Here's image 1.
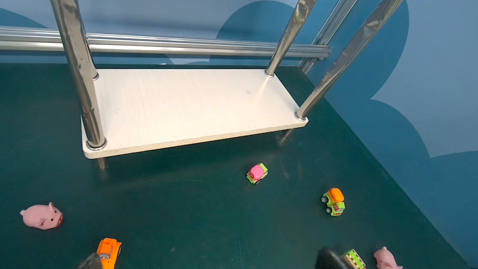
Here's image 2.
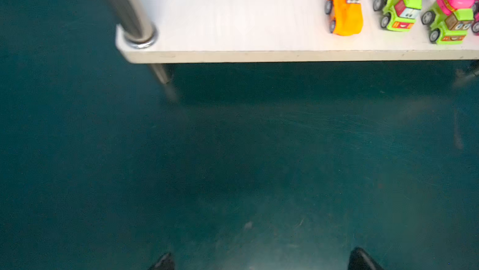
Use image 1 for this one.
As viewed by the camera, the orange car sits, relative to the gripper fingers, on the left.
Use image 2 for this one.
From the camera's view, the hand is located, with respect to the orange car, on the left.
